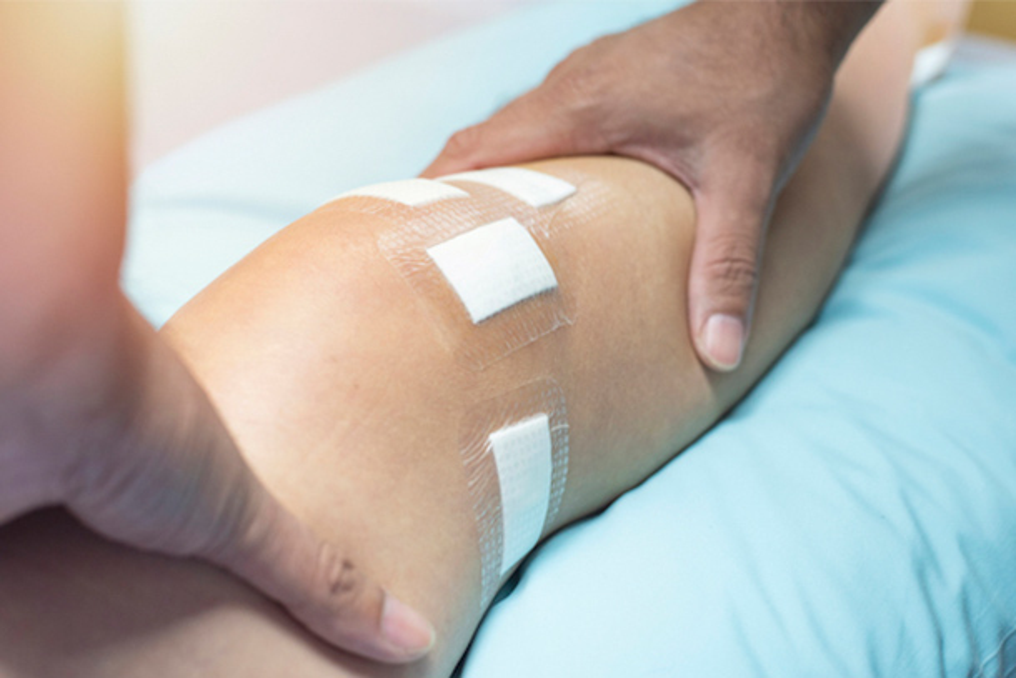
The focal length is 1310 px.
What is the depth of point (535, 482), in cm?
42.2
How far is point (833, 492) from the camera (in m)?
0.467
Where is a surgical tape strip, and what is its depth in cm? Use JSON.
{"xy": [515, 473], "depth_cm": 41.4}
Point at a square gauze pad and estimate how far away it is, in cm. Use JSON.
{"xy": [523, 483], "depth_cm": 41.8}
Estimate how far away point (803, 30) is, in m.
0.561
